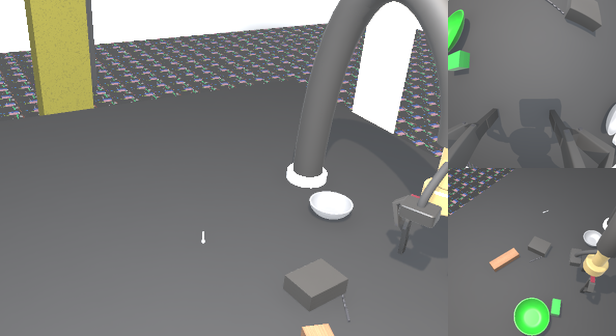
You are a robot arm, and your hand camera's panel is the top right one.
**In your own frame, how far and which ways do you need to move to touch the drill bit at pixel x=555, y=6?**
5.7 cm right; 19.3 cm up; 0.8 cm forward

